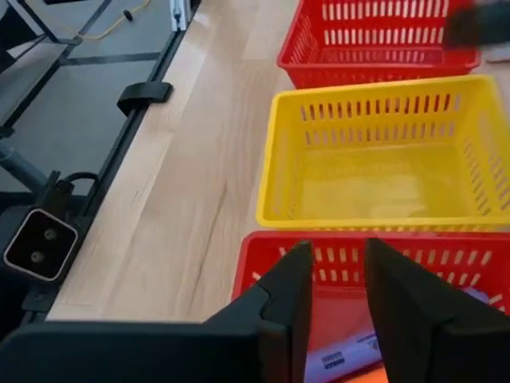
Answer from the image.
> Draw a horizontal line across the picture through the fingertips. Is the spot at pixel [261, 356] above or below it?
below
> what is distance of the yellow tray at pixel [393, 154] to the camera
0.275 meters
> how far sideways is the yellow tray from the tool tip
right 0.061 meters
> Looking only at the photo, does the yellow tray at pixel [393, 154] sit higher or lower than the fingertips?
higher
